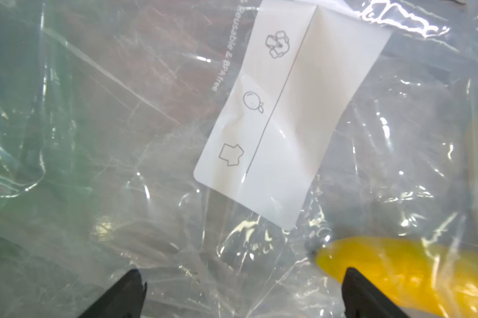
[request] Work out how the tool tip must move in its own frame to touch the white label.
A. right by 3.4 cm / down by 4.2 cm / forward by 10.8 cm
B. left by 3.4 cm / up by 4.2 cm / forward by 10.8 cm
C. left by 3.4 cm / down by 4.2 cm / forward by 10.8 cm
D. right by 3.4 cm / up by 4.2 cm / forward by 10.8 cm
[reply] D
